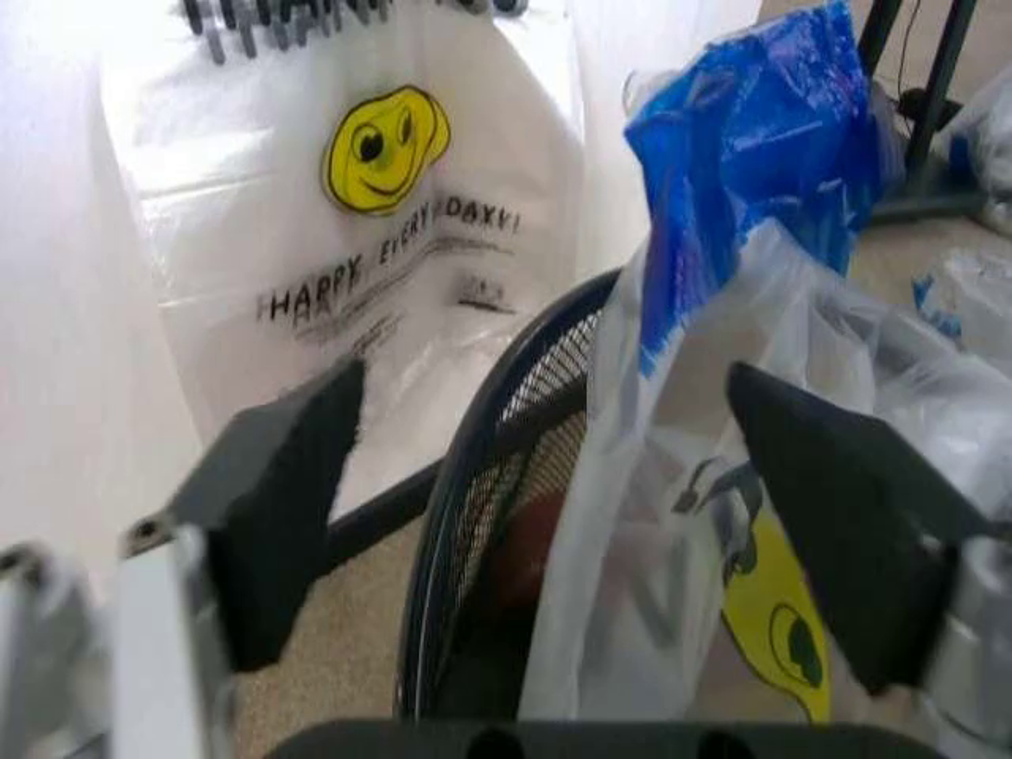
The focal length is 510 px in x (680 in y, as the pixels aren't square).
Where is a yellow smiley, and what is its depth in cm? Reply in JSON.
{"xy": [391, 135], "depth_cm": 34.6}
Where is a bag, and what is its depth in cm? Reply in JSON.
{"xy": [353, 173], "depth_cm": 33.6}
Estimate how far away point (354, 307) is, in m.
0.379
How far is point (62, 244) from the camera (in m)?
0.287
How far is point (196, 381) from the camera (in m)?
0.317
